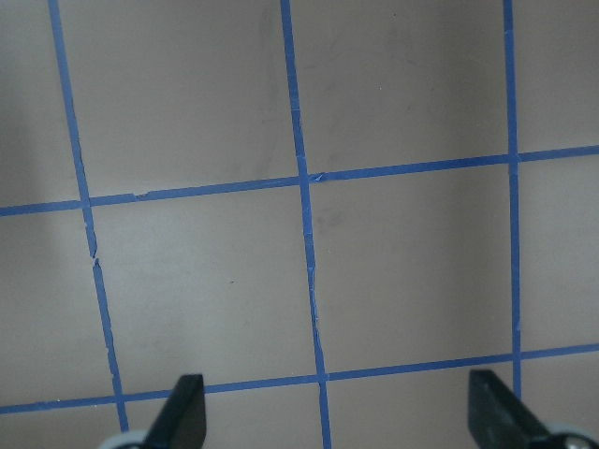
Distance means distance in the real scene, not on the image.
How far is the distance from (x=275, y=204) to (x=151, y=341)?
0.719 feet

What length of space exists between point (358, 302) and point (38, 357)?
38.1 centimetres

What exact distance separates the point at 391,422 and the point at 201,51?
0.484 metres

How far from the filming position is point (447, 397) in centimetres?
53.2

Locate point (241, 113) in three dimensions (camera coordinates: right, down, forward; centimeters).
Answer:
(-6.5, -12.1, 47.1)

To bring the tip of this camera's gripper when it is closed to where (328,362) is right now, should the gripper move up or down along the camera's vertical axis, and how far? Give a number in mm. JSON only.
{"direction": "down", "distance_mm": 106}

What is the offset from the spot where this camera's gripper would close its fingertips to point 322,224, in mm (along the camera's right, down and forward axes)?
(12, -60, 332)

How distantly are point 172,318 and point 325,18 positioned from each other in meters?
0.374

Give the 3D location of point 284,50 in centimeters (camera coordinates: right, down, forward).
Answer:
(-1.7, -18.6, 46.1)

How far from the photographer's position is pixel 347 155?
481mm

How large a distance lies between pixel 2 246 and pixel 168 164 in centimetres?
21.1

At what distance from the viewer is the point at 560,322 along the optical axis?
1.702 feet

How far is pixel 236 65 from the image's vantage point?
46.2 cm

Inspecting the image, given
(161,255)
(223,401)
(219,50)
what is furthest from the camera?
(223,401)

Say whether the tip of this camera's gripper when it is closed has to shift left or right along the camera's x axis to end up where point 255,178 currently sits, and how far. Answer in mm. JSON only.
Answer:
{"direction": "left", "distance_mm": 62}

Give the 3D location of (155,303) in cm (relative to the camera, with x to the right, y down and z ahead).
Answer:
(-16.8, 9.0, 50.3)

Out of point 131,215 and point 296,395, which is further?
point 296,395

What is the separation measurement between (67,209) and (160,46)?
205 millimetres

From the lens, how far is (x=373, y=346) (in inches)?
20.41

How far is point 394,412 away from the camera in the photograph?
1.750 ft

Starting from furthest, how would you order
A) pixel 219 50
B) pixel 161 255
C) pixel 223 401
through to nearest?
pixel 223 401 → pixel 161 255 → pixel 219 50

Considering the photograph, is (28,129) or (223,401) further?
(223,401)

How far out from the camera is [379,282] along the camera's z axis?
0.505 metres

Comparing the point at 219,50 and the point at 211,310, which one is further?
the point at 211,310

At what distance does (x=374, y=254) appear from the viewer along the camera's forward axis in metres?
0.500

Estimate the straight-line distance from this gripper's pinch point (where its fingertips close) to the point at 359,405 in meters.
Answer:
0.408

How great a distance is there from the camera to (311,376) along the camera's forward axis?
0.523 m
